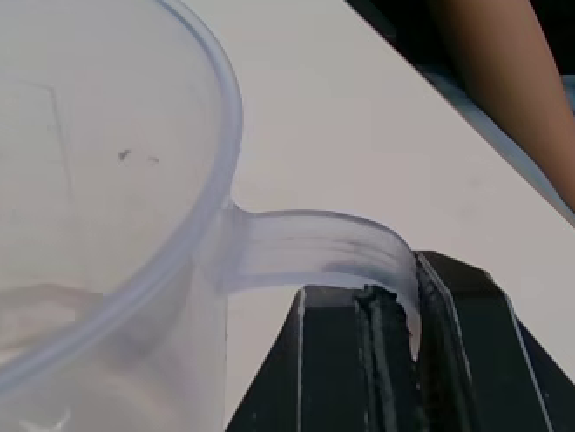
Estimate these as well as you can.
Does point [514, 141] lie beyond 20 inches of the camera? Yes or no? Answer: Yes
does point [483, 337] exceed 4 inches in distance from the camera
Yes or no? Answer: No
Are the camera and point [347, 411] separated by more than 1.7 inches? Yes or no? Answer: Yes
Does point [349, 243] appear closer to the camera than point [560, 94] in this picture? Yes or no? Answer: Yes
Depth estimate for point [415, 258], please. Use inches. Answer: 3.4
